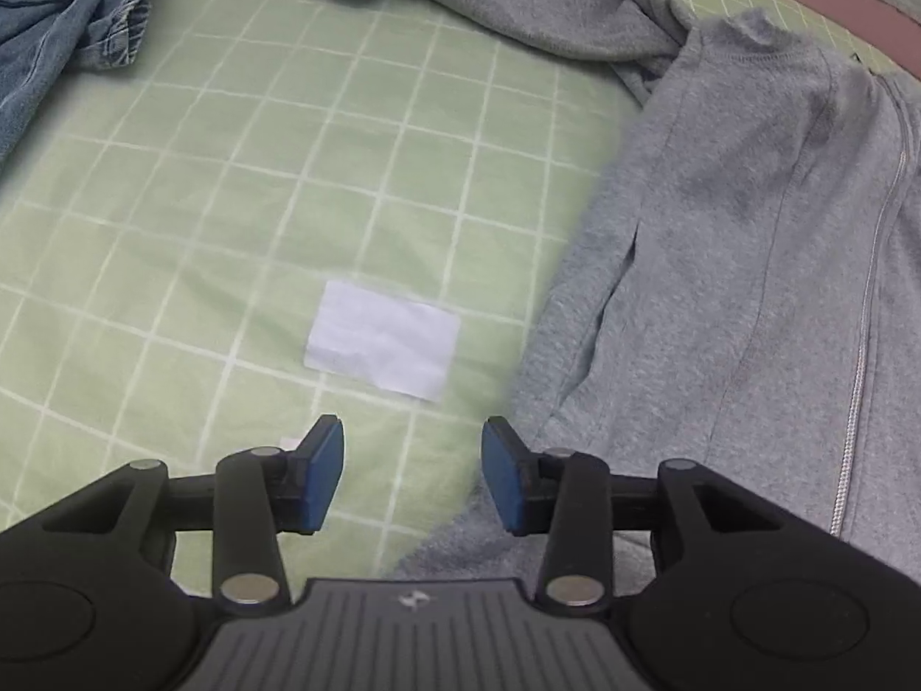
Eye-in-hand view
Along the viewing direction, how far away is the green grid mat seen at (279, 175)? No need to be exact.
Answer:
Approximately 26 cm.
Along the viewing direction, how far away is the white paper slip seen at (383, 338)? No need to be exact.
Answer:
Approximately 22 cm.
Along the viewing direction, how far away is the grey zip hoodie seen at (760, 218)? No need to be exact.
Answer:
Approximately 25 cm.
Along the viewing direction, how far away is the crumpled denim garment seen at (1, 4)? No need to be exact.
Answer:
Approximately 28 cm.
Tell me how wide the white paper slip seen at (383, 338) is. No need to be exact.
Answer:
Approximately 4 cm.
